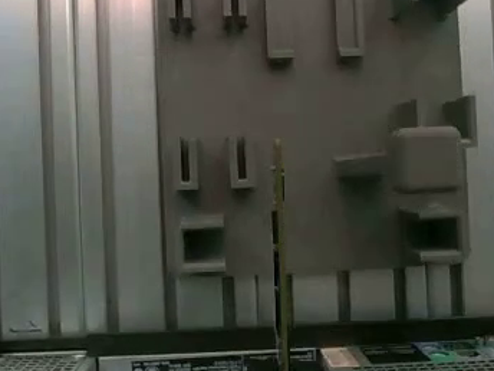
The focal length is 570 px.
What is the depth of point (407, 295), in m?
0.395
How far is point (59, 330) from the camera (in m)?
0.387
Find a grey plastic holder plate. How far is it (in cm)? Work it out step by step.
Location: (286, 48)
Opposite edges: (159, 119), (464, 109)
Size in pixels = sqrt((464 - 159)^2 + (119 - 109)^2) = 305 px
True size ≈ 20.1 cm
Distance from the camera = focal length * true size / size in pixels = 570 * 20.1 / 305 = 37.6 cm
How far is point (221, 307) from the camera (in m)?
0.390
